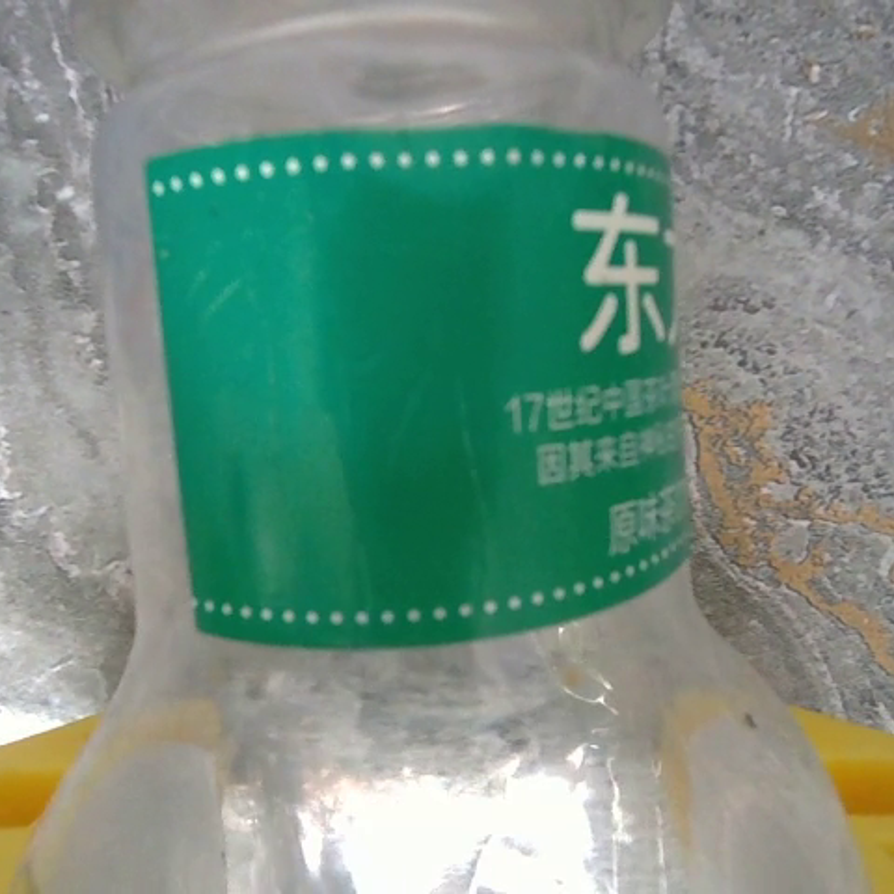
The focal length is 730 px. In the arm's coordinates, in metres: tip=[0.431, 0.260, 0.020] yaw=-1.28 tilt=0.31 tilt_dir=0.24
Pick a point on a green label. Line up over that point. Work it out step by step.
Green label: pixel (414, 373)
Where the gripper would land: (442, 723)
Gap right in the picture ~ -0.002 m
Gap up in the picture ~ 0.045 m
Picture right, in the arm's axes = (cos(yaw), sin(yaw)) = (cos(-1.28), sin(-1.28)) = (0.287, -0.958)
Picture up, in the arm's axes = (-sin(yaw), cos(yaw)) = (0.958, 0.287)
Move = gap right * picture right + gap up * picture up = -0.002 * (0.287, -0.958) + 0.045 * (0.958, 0.287) = (0.043, 0.015) m
Target = tip + move = (0.431, 0.260) + (0.043, 0.015) = (0.474, 0.275) m
Length of the move = sqrt(0.043**2 + 0.015**2) = 0.046 m
Lined up before the move (within 0.02 m)? 0.046 >= 0.02, so no
